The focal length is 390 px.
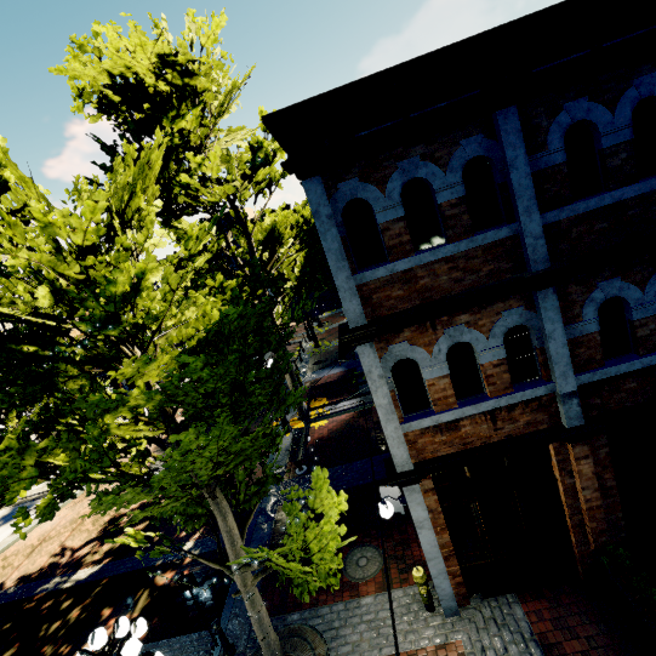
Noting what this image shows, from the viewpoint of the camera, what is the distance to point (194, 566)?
38.5ft

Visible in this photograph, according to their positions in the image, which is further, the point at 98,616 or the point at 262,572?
the point at 98,616

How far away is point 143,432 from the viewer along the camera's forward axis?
19.4 feet

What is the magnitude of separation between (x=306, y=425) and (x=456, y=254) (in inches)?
274

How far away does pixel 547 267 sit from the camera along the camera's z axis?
6.12m

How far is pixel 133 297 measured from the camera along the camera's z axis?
529cm

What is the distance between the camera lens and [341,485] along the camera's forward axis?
42.1ft

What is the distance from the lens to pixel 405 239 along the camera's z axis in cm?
622

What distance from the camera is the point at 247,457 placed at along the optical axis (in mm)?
6547

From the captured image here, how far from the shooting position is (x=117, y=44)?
33.4ft

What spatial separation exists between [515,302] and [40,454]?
24.4ft

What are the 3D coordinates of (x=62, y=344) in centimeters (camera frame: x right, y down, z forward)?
(-448, 27, 649)

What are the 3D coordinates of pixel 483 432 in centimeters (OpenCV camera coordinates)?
(277, 184, 709)

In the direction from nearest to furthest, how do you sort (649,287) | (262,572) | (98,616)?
(649,287), (262,572), (98,616)

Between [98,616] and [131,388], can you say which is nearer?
[98,616]

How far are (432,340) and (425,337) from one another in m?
0.13

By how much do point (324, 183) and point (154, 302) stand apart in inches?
159

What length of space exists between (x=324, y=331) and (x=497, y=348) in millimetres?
25362

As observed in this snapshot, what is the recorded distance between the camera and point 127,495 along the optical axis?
5368 millimetres

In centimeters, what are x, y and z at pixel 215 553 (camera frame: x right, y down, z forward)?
(-339, 674, 1198)

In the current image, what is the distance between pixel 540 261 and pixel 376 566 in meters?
7.87

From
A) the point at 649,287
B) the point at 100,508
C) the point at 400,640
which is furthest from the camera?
the point at 400,640

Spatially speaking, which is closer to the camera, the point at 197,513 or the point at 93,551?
the point at 197,513
